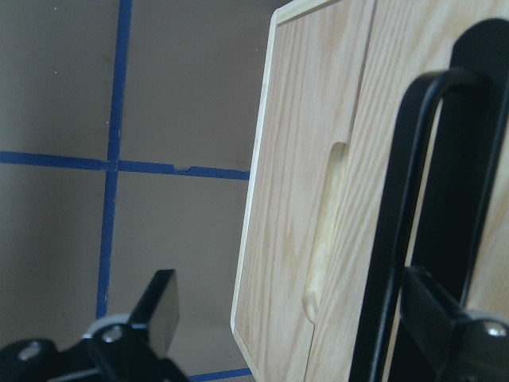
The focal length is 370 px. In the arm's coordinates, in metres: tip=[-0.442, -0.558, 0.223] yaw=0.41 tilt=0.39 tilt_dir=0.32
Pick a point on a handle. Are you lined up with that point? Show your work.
Handle: pixel (402, 231)
Spot straight below the gripper: (191, 180)
Error right in the picture ≈ 0.031 m
Error up in the picture ≈ 0.028 m, after correcting for the viewing angle (in raw pixels, the point is below the landing spot)
Picture right, in the arm's axes = (cos(yaw), sin(yaw)) = (cos(0.41), sin(0.41)) = (0.917, 0.399)
Picture up, in the arm's axes = (-sin(yaw), cos(yaw)) = (-0.399, 0.917)
Move = error right × picture right + error up × picture up = 0.031 × (0.917, 0.399) + 0.028 × (-0.399, 0.917) = (0.017, 0.038) m
Goal = tip + move = (-0.442, -0.558) + (0.017, 0.038) = (-0.425, -0.520) m
Length of the move = √(0.017² + 0.038²) = 0.042 m
Lined up (within 0.02 m)? 0.042 ≥ 0.02, so no
